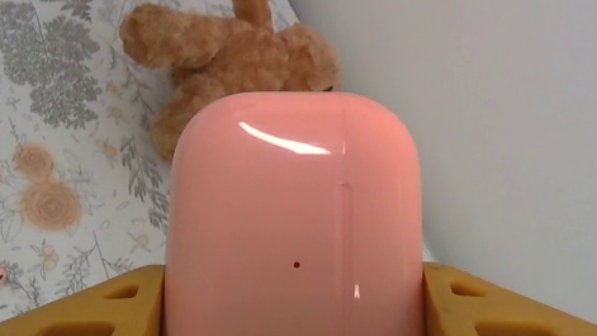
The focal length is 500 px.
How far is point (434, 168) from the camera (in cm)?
71.9
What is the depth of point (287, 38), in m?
0.61
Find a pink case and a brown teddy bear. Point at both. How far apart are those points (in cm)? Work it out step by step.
Pink case: at (295, 296), depth ≈ 7.9 cm
Brown teddy bear: at (217, 56), depth ≈ 52.8 cm
Gap across the image ≈ 11.7 cm
Depth gap = 52.8 − 7.9 = 44.9 cm
Total distance = √(gap across the image² + depth gap²) = √(11.7² + 44.9²) = 46.4 cm
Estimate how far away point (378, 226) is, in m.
0.08
